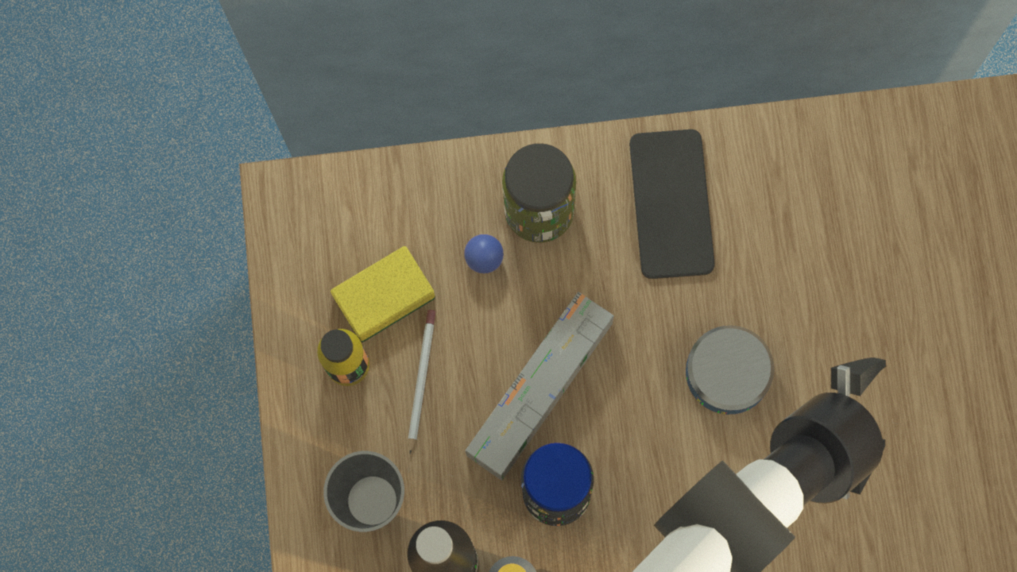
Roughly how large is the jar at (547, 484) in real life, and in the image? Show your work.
Actual size ~ 6.5 cm
Endpoints: (521, 484), (593, 484)
Size in pixels = 593 - 521 = 72 px
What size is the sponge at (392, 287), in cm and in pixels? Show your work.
Actual size ~ 8.8 cm
Endpoints: (345, 316), (421, 271)
Size in pixels = sqrt((421 - 345)**2 + (316 - 271)**2) = 88 px
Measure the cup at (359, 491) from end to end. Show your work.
Actual size ~ 8.2 cm
Endpoints: (323, 491), (404, 491)
Size in pixels = 404 - 323 = 81 px
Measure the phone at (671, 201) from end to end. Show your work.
Actual size ~ 15.4 cm
Endpoints: (665, 131), (678, 276)
Size in pixels = sqrt((678 - 665)**2 + (276 - 131)**2) = 146 px
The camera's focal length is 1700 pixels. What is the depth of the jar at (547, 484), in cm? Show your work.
Depth = focal length * actual size / size in pixels = 1700 * 6.5 / 72 = 153.5 cm
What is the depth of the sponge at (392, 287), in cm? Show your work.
Depth = focal length * actual size / size in pixels = 1700 * 8.8 / 88 = 170.0 cm
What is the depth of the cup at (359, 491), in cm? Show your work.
Depth = focal length * actual size / size in pixels = 1700 * 8.2 / 81 = 172.1 cm
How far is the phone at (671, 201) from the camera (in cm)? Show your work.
Depth = focal length * actual size / size in pixels = 1700 * 15.4 / 146 = 179.3 cm
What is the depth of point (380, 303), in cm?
170.0
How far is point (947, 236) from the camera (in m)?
1.734
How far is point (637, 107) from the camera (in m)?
2.323
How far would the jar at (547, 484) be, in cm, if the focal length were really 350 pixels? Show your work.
Depth = focal length * actual size / size in pixels = 350 * 6.5 / 72 = 31.6 cm
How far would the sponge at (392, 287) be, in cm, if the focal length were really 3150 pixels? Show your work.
Depth = focal length * actual size / size in pixels = 3150 * 8.8 / 88 = 315.0 cm
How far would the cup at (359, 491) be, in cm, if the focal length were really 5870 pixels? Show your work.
Depth = focal length * actual size / size in pixels = 5870 * 8.2 / 81 = 594.2 cm
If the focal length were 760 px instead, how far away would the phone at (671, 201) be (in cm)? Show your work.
Depth = focal length * actual size / size in pixels = 760 * 15.4 / 146 = 80.2 cm
